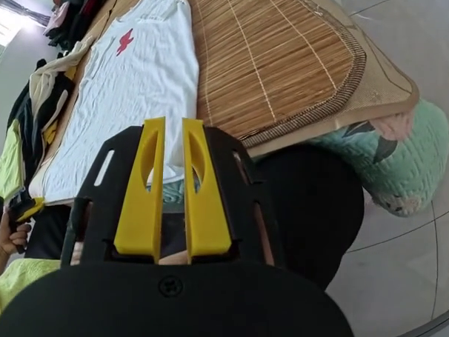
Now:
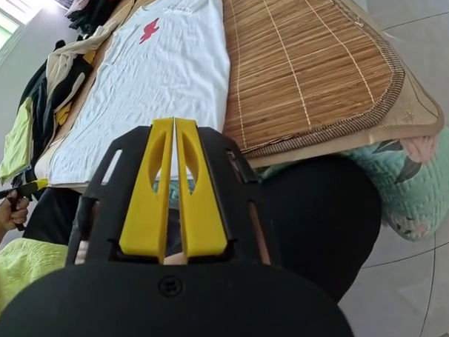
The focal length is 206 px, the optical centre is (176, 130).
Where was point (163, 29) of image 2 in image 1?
[137, 39]
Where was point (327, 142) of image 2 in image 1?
[293, 132]
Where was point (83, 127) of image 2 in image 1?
[70, 144]
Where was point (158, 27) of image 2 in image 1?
[133, 38]
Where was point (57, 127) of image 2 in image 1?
[46, 147]
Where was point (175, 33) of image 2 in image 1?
[149, 42]
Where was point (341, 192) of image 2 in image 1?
[313, 178]
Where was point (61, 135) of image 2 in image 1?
[50, 153]
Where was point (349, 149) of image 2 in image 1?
[317, 136]
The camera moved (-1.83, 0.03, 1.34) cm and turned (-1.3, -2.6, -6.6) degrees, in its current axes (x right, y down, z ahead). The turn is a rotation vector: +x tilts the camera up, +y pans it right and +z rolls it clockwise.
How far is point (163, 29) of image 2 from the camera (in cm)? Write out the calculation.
In image 1: (137, 39)
Lens distortion: too large to triangulate
Estimated depth ≈ 53.8 cm
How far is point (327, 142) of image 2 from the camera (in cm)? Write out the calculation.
In image 1: (293, 132)
Lens distortion: too large to triangulate
Estimated depth ≈ 15.3 cm
